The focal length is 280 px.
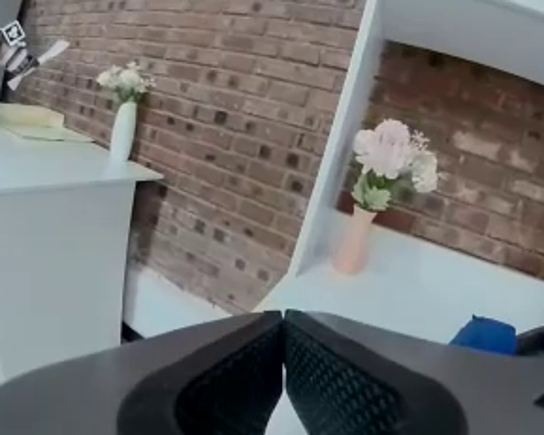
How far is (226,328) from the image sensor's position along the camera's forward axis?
104 millimetres

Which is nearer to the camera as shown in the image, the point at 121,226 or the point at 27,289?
the point at 27,289

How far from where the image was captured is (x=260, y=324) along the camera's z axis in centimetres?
10.7

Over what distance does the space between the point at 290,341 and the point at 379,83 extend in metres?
0.692

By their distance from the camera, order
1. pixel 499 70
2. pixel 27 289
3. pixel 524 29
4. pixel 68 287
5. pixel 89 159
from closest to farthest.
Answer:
pixel 524 29
pixel 499 70
pixel 27 289
pixel 68 287
pixel 89 159

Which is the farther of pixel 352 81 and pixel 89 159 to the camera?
pixel 89 159

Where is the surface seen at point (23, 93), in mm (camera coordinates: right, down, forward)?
(-1451, -658, 1250)

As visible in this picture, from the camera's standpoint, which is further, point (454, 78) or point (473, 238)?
point (473, 238)

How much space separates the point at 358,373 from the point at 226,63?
86.8 cm

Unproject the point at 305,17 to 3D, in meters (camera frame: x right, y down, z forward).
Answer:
(0.091, -0.538, 0.653)

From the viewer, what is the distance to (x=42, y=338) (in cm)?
70.2

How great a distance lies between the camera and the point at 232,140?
80.9 centimetres

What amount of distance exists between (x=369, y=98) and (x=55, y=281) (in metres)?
0.966

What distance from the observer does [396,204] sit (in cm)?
68.1

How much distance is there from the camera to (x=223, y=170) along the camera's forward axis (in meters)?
0.840

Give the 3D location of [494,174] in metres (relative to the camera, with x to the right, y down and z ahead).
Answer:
(0.533, -0.087, 0.575)

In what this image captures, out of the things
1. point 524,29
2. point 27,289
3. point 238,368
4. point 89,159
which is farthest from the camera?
point 89,159

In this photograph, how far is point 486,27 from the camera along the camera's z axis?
34.0 cm

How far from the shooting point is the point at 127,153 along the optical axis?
91.0cm

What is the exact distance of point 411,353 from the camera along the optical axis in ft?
0.265

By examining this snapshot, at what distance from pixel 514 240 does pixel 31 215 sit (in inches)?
45.69

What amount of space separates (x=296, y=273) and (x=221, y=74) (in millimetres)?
628

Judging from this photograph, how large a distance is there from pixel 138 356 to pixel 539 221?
33.14 inches
